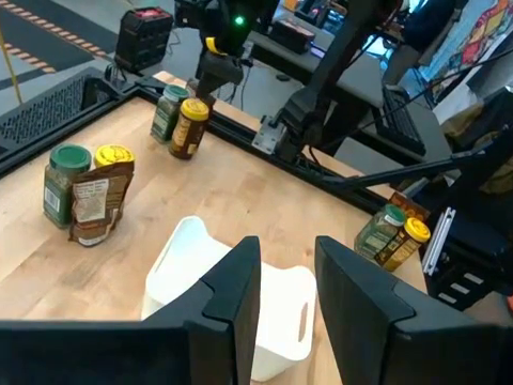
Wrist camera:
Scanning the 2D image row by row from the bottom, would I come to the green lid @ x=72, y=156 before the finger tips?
No.
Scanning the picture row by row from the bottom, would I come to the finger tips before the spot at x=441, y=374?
No.
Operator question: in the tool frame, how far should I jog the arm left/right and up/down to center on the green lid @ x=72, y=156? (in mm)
Left 227 millimetres; down 40 millimetres.
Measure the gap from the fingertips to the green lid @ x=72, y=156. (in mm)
381 millimetres.
